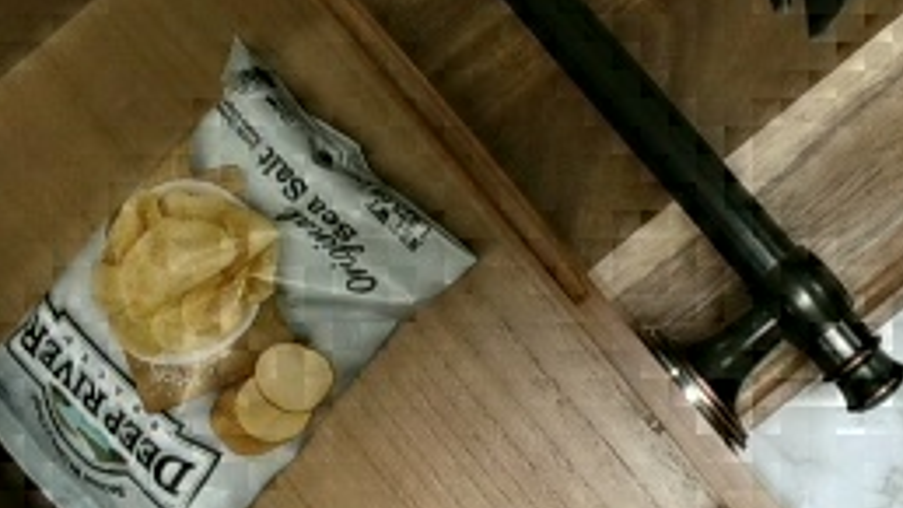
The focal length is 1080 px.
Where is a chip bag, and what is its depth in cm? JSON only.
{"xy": [232, 296], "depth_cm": 38.2}
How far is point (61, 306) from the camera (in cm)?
39.4
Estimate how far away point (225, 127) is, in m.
0.401
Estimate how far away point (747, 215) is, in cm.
36.8
